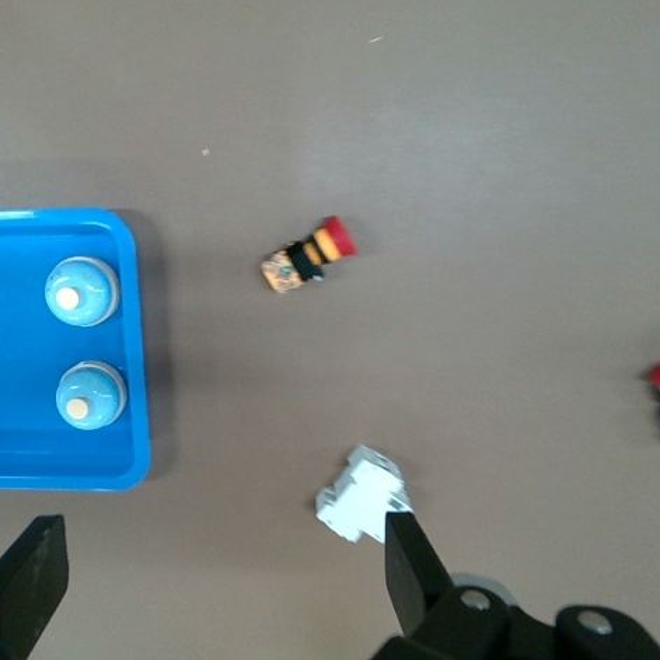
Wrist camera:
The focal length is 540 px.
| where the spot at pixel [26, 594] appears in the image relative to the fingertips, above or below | below |
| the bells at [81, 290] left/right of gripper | left |
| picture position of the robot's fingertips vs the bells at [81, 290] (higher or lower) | lower |
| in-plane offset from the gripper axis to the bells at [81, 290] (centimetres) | left by 13.9, up by 5.5 |
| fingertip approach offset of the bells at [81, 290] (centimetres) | 30.7 |
